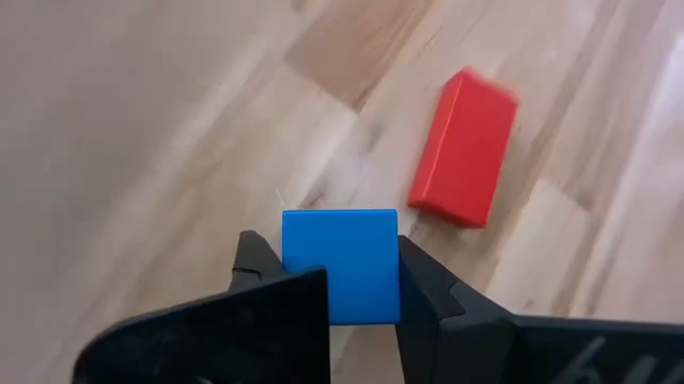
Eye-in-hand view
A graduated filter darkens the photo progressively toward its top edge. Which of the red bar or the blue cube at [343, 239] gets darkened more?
the red bar

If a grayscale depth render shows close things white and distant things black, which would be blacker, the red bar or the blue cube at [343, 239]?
the red bar

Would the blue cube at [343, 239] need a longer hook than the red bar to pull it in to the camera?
no

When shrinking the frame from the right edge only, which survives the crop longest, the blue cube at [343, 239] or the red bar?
the blue cube

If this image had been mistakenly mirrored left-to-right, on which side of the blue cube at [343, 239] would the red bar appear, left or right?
left

